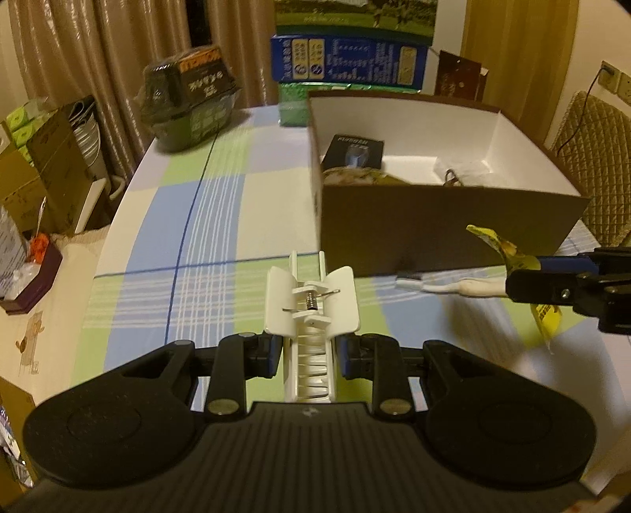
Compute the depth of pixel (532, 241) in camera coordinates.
0.289 metres
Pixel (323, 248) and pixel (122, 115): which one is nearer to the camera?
pixel (323, 248)
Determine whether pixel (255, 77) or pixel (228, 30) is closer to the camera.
pixel (228, 30)
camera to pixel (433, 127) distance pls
0.433 metres
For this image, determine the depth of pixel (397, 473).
0.040 metres
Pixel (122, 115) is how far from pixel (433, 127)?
1.515 metres
